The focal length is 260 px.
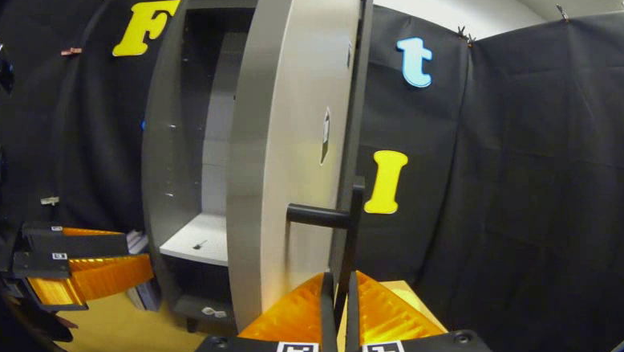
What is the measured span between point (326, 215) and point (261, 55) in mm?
89

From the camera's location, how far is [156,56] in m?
0.78

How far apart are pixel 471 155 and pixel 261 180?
117.3 cm

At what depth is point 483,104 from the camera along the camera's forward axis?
930mm

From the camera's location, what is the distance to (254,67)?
0.301ft

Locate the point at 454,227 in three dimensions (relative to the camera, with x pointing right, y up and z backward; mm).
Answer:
(671, -291, -1067)

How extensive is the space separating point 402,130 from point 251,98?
1032mm

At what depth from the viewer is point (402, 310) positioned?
9.3cm

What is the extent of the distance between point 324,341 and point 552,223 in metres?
0.96

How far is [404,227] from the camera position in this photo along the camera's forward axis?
3.681ft

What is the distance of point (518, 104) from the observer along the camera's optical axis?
0.74m

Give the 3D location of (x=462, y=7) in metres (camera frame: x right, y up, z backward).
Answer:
(0.909, 1.174, -1.050)

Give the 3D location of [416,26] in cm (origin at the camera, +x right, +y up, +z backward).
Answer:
(48.1, 79.4, -94.1)

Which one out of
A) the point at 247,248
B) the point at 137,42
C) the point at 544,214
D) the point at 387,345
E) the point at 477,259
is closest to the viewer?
the point at 387,345

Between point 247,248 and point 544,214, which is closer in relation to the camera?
point 247,248

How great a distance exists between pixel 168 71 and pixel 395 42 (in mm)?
958

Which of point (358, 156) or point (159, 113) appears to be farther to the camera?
point (358, 156)

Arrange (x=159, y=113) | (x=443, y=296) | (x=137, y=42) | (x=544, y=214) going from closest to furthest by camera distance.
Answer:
(x=159, y=113) → (x=544, y=214) → (x=137, y=42) → (x=443, y=296)

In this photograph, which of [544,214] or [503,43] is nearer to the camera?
[544,214]

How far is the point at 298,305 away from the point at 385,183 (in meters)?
1.01

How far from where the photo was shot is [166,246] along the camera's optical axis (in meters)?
0.44

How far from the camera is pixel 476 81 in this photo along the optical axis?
966mm

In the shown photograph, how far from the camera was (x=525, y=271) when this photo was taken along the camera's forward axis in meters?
0.64
